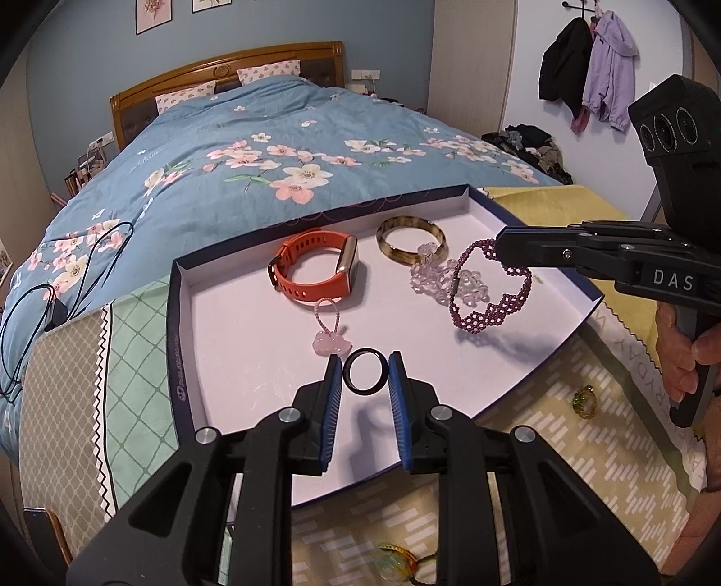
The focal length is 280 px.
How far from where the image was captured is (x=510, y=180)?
589 mm

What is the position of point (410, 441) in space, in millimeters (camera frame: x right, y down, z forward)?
(14, 45, 73)

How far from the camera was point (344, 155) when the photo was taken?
2.200 feet

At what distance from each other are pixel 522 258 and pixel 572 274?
118 millimetres

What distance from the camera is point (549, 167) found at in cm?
124.0

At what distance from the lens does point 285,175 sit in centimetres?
47.2

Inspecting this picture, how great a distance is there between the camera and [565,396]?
0.14 metres

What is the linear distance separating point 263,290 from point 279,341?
0.05 meters

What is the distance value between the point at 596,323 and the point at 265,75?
2043 mm

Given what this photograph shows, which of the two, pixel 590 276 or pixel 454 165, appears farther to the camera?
pixel 454 165

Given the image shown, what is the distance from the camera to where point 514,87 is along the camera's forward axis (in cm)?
131.2

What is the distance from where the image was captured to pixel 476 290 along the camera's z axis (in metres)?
0.21

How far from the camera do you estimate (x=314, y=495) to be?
0.11 m

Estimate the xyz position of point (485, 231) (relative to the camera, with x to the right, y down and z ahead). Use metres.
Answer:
(0.129, -0.062, 0.268)

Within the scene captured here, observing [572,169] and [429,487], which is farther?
[572,169]

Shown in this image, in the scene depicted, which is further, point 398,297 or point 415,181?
point 415,181

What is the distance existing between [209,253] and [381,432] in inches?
7.03
